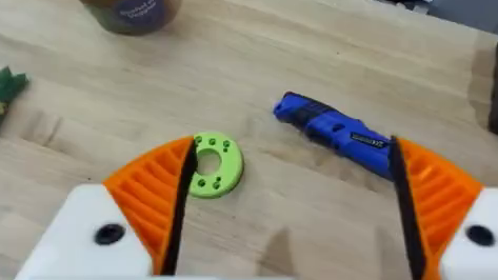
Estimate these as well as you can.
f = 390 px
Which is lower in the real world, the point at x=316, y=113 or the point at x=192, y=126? point at x=192, y=126
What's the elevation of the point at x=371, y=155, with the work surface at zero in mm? 42
